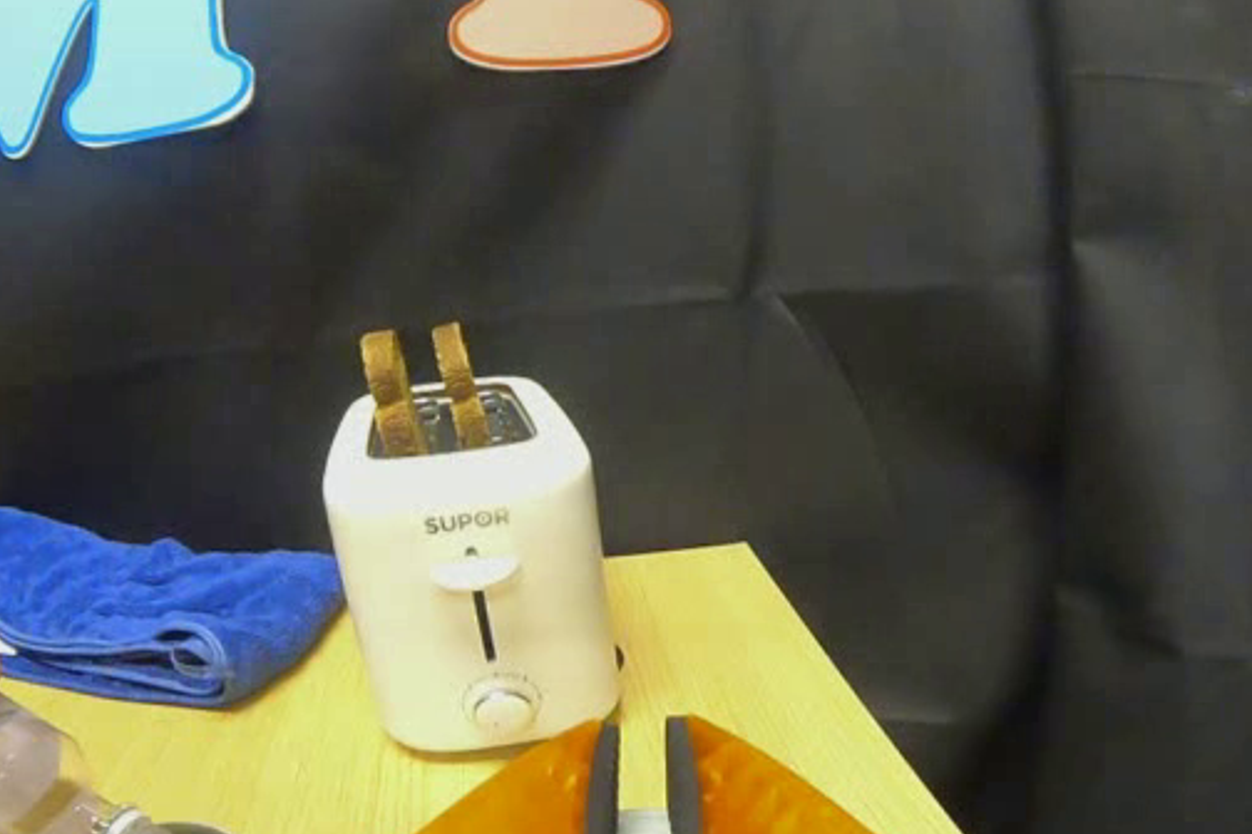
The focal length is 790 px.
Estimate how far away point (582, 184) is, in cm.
55.7
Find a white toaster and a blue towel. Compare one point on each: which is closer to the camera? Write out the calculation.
White toaster: at (468, 542), depth: about 33.5 cm
Blue towel: at (137, 621), depth: about 43.0 cm
Depths: 33.5 < 43.0
Answer: white toaster
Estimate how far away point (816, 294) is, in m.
0.582
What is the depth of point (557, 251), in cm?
56.4
